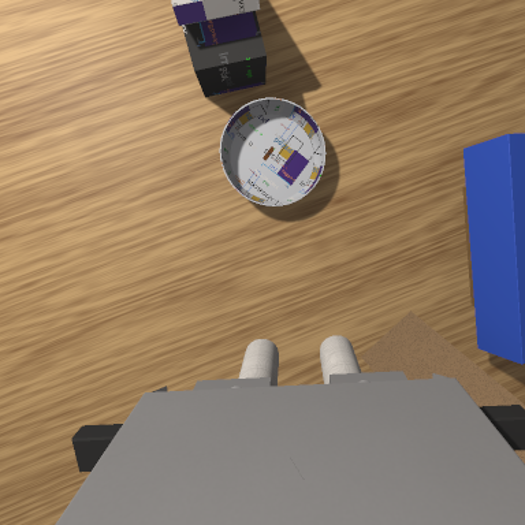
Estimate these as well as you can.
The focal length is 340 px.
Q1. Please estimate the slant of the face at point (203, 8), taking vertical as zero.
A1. 39 deg

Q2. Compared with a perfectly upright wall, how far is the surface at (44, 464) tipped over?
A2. 90 deg

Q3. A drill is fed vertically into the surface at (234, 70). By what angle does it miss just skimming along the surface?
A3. 0 deg

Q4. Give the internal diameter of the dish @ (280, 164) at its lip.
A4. 8.3 centimetres

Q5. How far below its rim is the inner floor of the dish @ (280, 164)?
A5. 1.9 centimetres

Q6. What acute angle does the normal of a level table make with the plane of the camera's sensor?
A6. 85 deg

